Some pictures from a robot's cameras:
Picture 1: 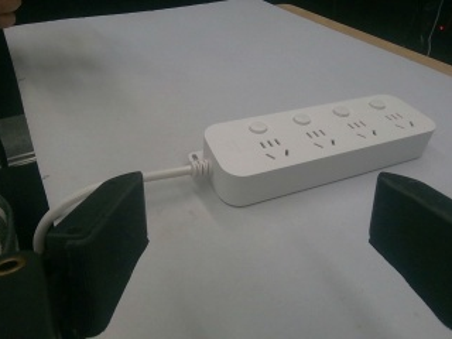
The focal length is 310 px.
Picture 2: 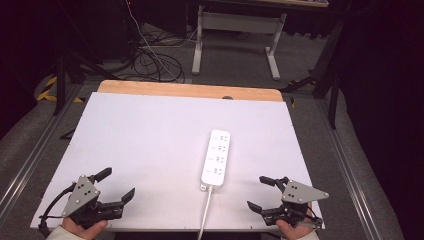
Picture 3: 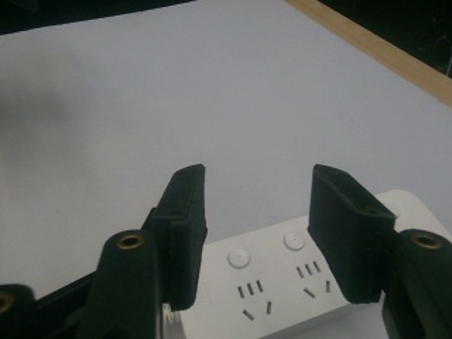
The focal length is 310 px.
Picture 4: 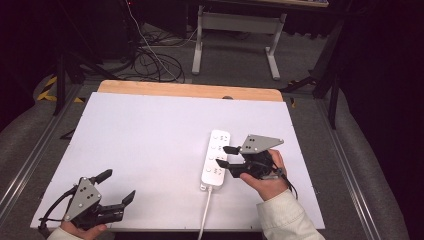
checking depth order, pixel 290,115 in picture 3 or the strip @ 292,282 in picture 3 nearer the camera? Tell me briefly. The strip @ 292,282 in picture 3, I think.
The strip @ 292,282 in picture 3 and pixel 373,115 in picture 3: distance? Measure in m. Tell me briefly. Close to 0.261 metres.
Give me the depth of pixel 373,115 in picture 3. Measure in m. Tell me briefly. Maybe 0.374 metres.
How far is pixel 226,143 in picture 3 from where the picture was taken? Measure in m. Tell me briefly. Roughly 0.327 metres from the viewpoint.
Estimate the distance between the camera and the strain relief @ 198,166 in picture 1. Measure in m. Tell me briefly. Roughly 0.230 metres from the viewpoint.
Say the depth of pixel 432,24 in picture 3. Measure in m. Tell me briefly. Looks like 1.630 metres.
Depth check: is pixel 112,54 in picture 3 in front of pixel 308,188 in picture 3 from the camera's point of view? no
